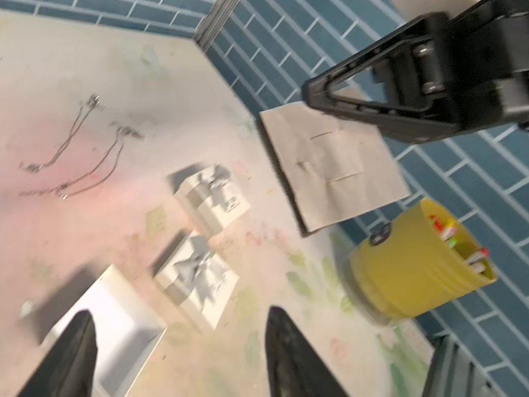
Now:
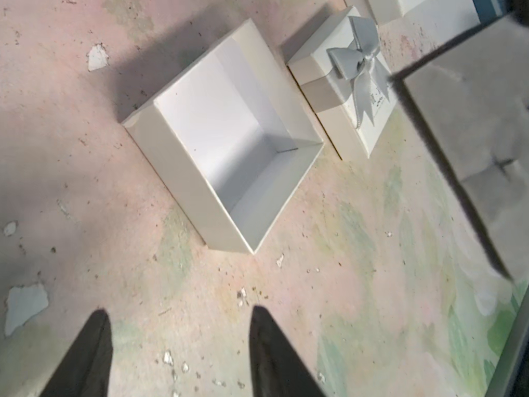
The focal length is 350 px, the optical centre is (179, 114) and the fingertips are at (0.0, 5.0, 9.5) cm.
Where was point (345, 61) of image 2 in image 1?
[185, 269]
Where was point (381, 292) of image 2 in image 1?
out of view
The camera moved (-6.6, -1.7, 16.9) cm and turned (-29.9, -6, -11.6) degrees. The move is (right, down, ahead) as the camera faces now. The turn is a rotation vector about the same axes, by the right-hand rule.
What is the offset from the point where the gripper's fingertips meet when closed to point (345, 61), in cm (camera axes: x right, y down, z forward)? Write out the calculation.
In image 1: (185, 269)
Lens distortion: small
Without the rotation = (185, 269) rotated by (29.9, 6, 11.6) degrees = (209, 80)
Shift in x = 209 - 345 = -136 px
Pixels from centre = 209 - 179 = 30 px
Depth = (focal length * move right - pixels from centre * move ahead) / shift = (350 * (-6.6) - 30 * 16.9) / (-136) = (-2310 - 507) / (-136) = -2817 / (-136) = 20.7 cm
Right of the camera: about 9.9 cm
Down from the camera: about -2.9 cm
From the fingertips = (right, down, depth) - fingertips = (9.9, -2.9, 20.7) - (0.0, 5.0, 9.5) = (9.9, -7.9, 11.2) cm
Between the fingers? no
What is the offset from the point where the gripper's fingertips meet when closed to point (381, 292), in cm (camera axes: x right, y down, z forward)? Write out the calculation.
In image 1: out of view, so can't triangulate
Depth: about 22.9 cm
Right of the camera: about 13.3 cm
Down from the camera: about 10.9 cm
From the fingertips = (right, down, depth) - fingertips = (13.3, 10.9, 22.9) - (0.0, 5.0, 9.5) = (13.3, 5.9, 13.4) cm
Between the fingers? no
